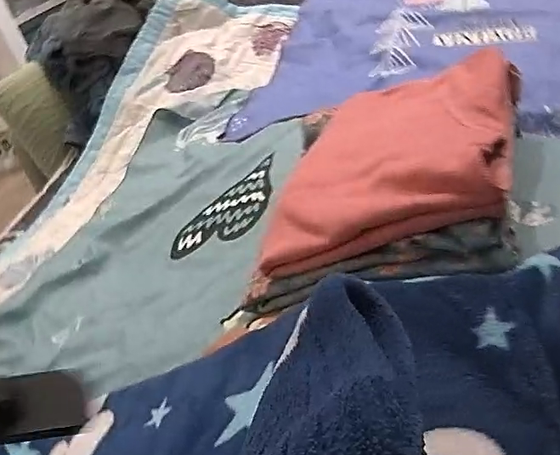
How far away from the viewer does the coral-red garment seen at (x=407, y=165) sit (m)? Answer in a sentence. In camera coordinates, the coral-red garment seen at (x=407, y=165) has a depth of 0.339 meters.
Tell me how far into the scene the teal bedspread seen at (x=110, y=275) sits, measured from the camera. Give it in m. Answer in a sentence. The camera is separated from the teal bedspread seen at (x=110, y=275) by 0.639 meters.
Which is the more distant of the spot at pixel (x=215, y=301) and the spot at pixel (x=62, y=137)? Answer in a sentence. Checking the spot at pixel (x=215, y=301) against the spot at pixel (x=62, y=137), the farther from the camera turns out to be the spot at pixel (x=62, y=137).
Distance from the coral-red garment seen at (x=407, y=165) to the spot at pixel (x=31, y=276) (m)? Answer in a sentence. The segment joining the spot at pixel (x=31, y=276) and the coral-red garment seen at (x=407, y=165) has a length of 0.582 meters.
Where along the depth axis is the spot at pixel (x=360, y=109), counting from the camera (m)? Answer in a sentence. The depth of the spot at pixel (x=360, y=109) is 0.495 meters.
